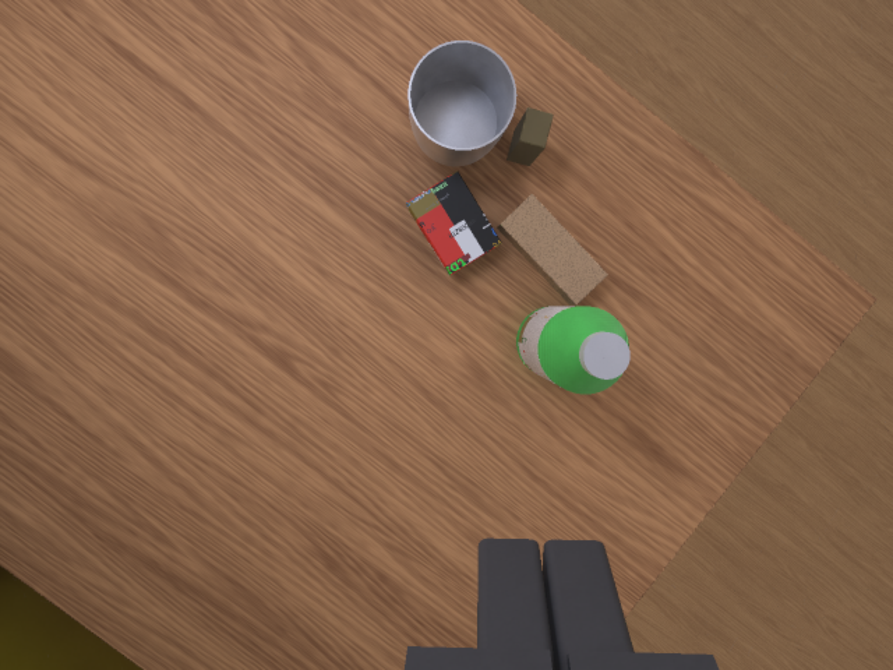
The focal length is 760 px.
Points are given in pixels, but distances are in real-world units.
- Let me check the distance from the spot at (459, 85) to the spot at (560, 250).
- 16.8 centimeters
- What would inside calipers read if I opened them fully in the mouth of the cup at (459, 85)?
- 7.9 centimeters
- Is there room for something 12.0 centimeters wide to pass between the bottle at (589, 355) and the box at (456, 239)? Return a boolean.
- False
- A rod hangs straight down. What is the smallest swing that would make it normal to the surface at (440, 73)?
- 87 deg
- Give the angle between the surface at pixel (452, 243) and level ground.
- 0 deg
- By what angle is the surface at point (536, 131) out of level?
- 0 deg
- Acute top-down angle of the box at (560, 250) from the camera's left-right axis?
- 46 deg
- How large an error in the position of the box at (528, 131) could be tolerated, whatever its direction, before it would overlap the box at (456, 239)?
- 4.5 centimeters
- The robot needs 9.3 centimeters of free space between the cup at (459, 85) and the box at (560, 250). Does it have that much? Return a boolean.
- False
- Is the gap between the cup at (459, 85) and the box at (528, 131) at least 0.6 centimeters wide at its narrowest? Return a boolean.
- True
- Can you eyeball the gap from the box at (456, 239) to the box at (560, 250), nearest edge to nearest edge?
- 0.7 centimeters
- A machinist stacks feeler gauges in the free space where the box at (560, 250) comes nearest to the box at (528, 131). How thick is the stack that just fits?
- 2.8 centimeters
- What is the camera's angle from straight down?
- 4 deg
